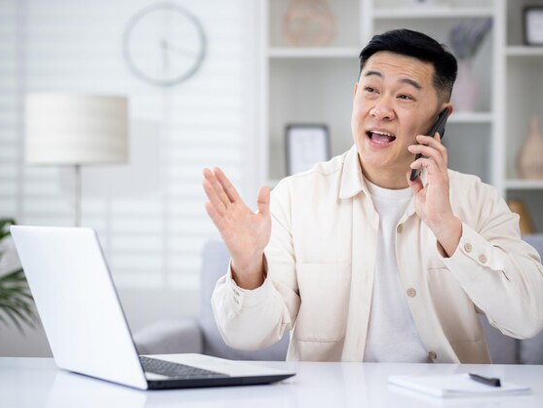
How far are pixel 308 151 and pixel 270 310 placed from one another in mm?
2305

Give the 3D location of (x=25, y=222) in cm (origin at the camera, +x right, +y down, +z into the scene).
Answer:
(-124, 9, 426)

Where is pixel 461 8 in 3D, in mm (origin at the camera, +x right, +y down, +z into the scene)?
(870, -895, 3850)

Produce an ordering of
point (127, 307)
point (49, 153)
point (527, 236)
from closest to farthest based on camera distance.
point (527, 236)
point (49, 153)
point (127, 307)

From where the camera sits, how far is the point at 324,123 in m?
4.04

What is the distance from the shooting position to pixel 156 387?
4.08 feet

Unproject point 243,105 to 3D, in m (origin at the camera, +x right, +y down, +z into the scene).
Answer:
(-0.14, -0.48, 4.17)

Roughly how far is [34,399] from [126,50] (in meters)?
3.16

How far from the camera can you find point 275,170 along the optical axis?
13.3ft

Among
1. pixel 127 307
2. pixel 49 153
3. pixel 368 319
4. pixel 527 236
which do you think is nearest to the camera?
pixel 368 319

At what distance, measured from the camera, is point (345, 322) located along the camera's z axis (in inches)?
74.1

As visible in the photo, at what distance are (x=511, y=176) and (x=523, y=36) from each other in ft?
2.12

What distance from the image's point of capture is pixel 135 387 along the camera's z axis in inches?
49.3

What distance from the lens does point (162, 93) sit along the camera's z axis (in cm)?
419

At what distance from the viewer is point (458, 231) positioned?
1.62 metres

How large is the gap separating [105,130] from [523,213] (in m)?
1.88

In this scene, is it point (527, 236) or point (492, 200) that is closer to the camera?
point (492, 200)

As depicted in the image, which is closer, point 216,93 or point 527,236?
point 527,236

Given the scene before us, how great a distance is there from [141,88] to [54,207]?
2.43ft

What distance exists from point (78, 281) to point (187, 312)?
9.75 ft

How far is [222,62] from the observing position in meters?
4.16

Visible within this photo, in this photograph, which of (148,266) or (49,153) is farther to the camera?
(148,266)

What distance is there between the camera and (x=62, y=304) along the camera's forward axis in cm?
133
